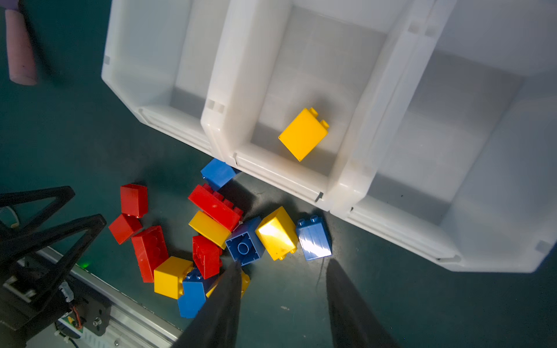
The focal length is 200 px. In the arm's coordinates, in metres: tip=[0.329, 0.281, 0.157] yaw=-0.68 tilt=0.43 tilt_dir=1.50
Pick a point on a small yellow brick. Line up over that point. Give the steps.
Small yellow brick: pixel (306, 131)
Where the gripper would land: (303, 201)
Gap right in the picture: about 0.003 m
Gap up in the picture: about 0.067 m
Picture right, in the arm's axes = (cos(yaw), sin(yaw)) = (cos(-0.68), sin(-0.68)) = (0.778, -0.629)
Picture up, in the arm's axes = (-sin(yaw), cos(yaw)) = (0.629, 0.778)
Move = gap right * picture right + gap up * picture up = 0.003 * (0.778, -0.629) + 0.067 * (0.629, 0.778) = (0.044, 0.050) m
New position = tip + move = (0.329, 0.281) + (0.044, 0.050) = (0.373, 0.331) m
Distance to move = sqrt(0.044^2 + 0.050^2) = 0.067 m
Lined up before moving (within 0.02 m)? 0.067 >= 0.02, so no
